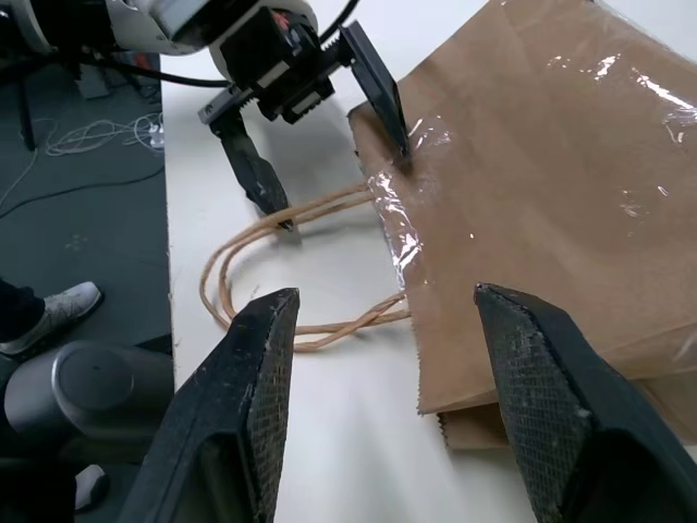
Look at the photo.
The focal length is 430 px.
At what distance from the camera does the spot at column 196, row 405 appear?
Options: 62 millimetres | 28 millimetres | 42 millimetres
62 millimetres

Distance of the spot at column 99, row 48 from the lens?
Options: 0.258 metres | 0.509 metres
0.258 metres

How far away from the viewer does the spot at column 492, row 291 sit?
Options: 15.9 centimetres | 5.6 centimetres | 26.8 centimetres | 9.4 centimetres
9.4 centimetres

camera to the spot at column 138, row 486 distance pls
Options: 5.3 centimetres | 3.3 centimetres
5.3 centimetres

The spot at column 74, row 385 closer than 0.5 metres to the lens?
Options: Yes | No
Yes

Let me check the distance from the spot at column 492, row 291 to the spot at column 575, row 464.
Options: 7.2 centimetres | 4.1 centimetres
4.1 centimetres

